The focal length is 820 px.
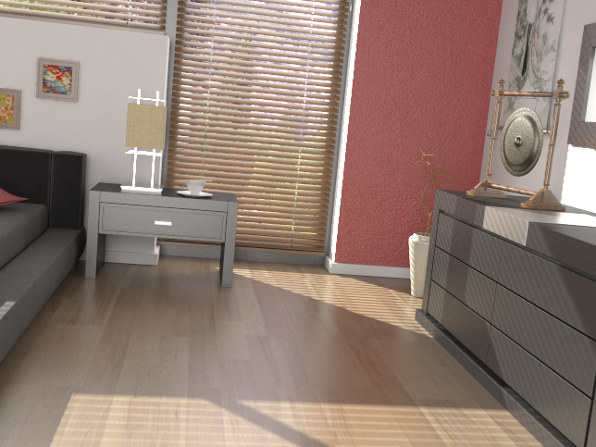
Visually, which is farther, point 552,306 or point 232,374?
point 232,374

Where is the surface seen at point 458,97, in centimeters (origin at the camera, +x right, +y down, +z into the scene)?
(91, -71, 462)

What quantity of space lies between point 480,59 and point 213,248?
1.86m

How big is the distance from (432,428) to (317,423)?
34 cm

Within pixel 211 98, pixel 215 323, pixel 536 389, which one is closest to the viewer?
pixel 536 389

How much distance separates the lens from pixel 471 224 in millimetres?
3198

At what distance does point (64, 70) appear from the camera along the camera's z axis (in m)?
4.25

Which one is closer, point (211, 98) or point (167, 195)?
point (167, 195)

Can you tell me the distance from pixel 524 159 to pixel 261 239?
1.92 m

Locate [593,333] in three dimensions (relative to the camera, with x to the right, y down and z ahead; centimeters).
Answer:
(78, 29, 213)

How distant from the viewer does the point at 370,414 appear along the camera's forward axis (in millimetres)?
2462

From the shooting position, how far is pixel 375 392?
105 inches

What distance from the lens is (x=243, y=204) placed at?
15.7 ft

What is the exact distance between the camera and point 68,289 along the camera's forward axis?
12.2 feet

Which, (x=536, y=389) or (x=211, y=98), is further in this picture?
(x=211, y=98)

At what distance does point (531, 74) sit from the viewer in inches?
159

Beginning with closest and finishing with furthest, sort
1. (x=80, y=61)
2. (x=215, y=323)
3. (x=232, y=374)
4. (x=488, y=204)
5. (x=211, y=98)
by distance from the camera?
1. (x=232, y=374)
2. (x=488, y=204)
3. (x=215, y=323)
4. (x=80, y=61)
5. (x=211, y=98)

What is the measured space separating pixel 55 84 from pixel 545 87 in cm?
243

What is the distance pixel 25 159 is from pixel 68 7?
0.93 m

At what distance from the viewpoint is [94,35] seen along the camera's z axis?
4.24 meters

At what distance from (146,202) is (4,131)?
0.90 m

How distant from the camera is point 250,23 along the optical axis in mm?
4608

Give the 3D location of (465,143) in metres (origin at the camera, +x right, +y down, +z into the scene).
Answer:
(0.95, -0.45, 4.66)
